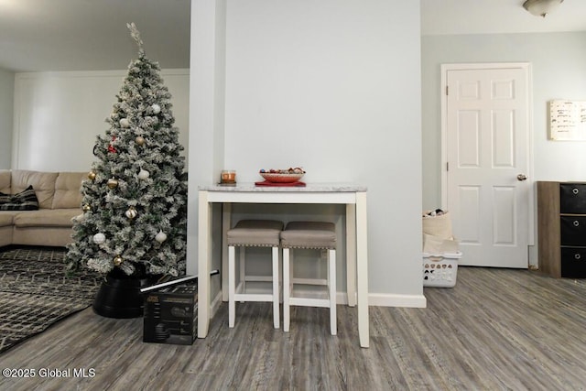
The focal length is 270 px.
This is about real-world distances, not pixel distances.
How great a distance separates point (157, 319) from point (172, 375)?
1.18 ft

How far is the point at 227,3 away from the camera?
210 centimetres

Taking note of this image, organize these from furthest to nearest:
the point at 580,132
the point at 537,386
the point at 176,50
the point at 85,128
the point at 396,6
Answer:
the point at 85,128, the point at 176,50, the point at 580,132, the point at 396,6, the point at 537,386

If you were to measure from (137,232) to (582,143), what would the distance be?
4.29m

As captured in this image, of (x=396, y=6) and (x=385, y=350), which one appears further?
(x=396, y=6)

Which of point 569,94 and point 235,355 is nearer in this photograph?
point 235,355

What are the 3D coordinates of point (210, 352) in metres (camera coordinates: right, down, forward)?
(-0.42, 0.80, 1.39)

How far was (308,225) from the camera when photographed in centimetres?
178

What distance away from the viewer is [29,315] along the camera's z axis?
1712 mm

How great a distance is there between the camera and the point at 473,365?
1298mm

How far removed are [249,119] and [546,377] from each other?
2.20 meters

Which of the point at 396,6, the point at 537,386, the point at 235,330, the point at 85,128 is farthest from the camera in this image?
the point at 85,128

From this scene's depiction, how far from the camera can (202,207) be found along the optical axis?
1576mm

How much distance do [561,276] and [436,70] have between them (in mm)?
2382

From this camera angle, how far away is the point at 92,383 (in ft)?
3.80

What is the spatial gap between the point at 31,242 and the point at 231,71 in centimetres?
329

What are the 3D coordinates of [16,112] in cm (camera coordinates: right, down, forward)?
(-445, -134, 440)

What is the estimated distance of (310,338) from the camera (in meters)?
1.53

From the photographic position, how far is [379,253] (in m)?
2.01

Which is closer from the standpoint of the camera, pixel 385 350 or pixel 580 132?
pixel 385 350

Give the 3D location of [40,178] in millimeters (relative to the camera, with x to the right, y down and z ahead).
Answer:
(-3478, -240, 3771)

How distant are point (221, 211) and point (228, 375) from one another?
1.11 meters

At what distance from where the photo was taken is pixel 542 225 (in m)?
2.79
